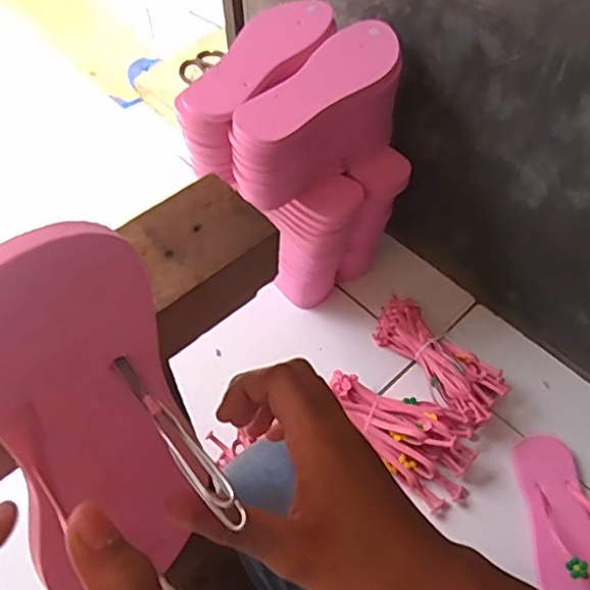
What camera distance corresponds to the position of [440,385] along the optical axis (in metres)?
0.808

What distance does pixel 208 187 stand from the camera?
1.001 feet

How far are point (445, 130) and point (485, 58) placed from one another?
0.122m

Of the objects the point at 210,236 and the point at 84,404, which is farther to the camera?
the point at 210,236

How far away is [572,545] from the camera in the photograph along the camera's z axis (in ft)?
2.295

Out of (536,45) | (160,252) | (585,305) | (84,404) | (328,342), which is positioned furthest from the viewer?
(328,342)

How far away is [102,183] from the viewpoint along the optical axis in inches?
51.49

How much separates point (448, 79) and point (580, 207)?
0.738 feet

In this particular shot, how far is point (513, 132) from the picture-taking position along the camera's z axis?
0.714 metres

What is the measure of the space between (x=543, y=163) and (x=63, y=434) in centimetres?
64.4

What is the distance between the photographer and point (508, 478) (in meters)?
0.766

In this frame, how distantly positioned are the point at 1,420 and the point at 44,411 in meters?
0.017

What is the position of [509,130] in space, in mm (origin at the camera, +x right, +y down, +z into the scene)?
(259, -199, 717)

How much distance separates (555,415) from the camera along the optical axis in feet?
2.758

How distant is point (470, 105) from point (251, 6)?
41.9 cm

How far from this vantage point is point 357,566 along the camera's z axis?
10.71 inches

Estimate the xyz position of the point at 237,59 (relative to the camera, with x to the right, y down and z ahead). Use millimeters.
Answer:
(-69, -282, 714)

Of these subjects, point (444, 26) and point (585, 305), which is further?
point (585, 305)

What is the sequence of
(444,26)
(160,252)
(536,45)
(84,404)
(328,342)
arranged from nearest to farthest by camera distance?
1. (84,404)
2. (160,252)
3. (536,45)
4. (444,26)
5. (328,342)

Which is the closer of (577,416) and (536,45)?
(536,45)

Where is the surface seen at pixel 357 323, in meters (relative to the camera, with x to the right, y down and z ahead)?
(0.097, 0.043, 0.922)

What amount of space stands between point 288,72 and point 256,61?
1.66 inches

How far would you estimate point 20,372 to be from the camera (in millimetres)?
216
